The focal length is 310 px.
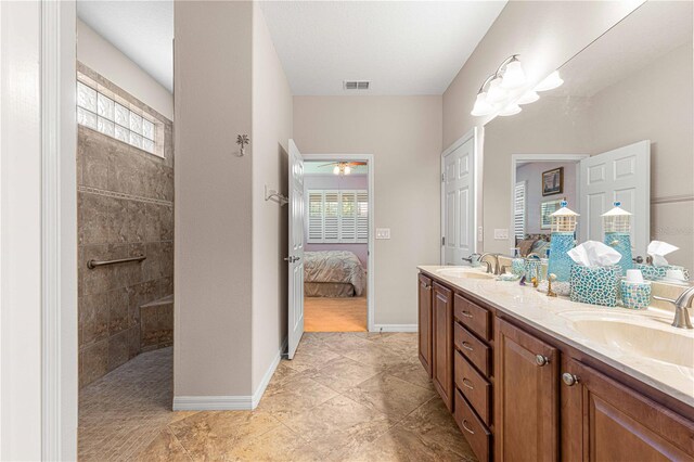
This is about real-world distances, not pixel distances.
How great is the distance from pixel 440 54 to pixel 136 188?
3038 millimetres

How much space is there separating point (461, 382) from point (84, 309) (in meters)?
2.67

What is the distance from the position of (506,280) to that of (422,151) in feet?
6.91

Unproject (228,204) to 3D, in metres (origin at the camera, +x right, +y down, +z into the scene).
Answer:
(-0.79, -0.18, 2.04)

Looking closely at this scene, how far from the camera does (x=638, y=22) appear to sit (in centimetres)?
124

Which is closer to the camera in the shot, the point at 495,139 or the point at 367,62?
the point at 495,139

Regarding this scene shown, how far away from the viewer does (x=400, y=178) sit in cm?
360

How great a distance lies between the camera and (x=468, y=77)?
2.85 meters

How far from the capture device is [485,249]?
8.23 feet

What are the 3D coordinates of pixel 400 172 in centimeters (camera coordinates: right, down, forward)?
(63, -68, 360)

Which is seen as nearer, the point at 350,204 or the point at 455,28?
the point at 455,28

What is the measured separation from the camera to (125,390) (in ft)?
7.43

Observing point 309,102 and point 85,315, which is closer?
point 85,315

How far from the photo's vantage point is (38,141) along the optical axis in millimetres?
477

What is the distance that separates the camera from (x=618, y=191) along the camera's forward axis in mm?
1312

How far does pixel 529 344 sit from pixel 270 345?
6.57 feet

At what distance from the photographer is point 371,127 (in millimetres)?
3586

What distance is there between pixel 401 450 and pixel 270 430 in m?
0.77

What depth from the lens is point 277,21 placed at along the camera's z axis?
2373 millimetres

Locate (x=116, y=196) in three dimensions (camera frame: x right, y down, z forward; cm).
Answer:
(-195, -29, 260)

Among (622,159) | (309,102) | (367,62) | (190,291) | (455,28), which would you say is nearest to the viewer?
(622,159)

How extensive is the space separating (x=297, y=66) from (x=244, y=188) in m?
1.63

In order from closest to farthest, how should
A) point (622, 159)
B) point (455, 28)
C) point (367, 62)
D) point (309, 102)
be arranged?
point (622, 159)
point (455, 28)
point (367, 62)
point (309, 102)
